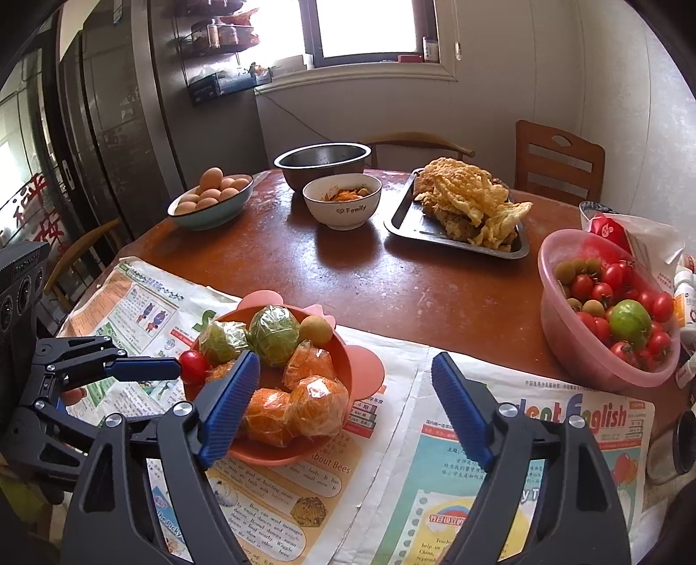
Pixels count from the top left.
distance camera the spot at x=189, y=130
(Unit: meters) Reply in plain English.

Depth: 0.704 m.

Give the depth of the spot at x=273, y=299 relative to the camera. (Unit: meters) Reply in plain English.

It's about 0.254 m away.

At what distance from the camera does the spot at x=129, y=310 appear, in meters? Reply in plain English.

Somewhere near 0.297 m.

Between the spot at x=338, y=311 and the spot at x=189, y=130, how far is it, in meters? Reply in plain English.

About 0.907 m, straight-line.

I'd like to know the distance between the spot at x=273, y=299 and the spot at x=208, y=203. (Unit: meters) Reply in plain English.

About 0.286 m, straight-line.

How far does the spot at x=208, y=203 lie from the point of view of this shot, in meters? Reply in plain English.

I'd say 0.415 m.

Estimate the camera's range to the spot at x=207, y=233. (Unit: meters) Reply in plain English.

Close to 0.436 m.

